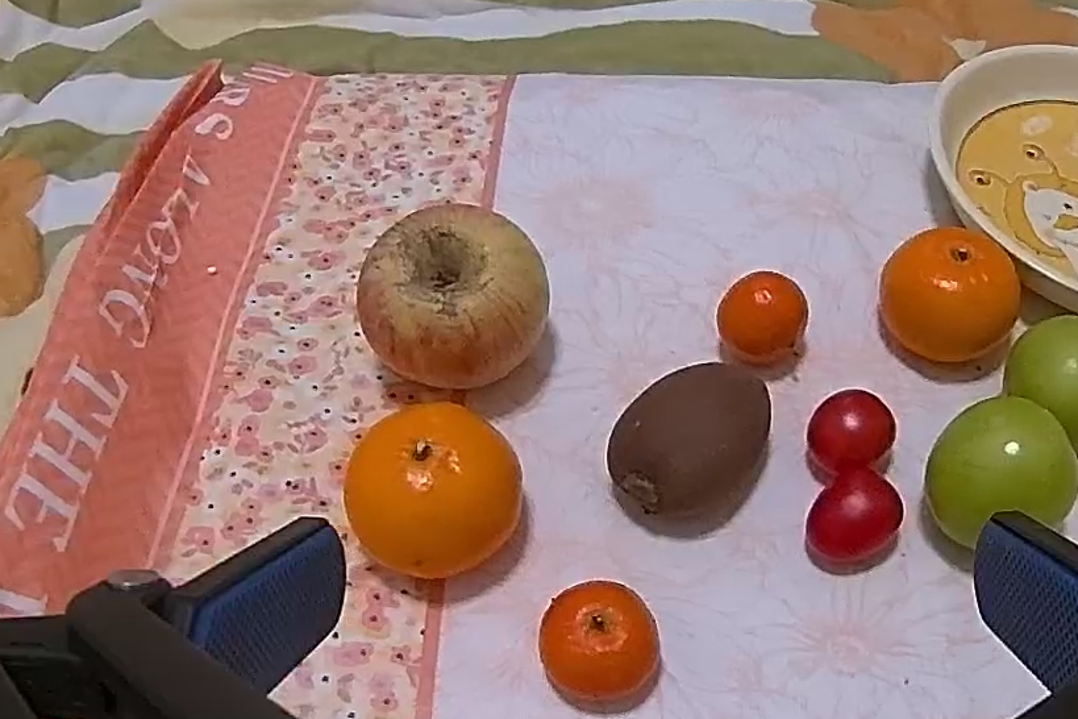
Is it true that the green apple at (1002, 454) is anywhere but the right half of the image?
no
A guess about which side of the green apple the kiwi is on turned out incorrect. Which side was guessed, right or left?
right
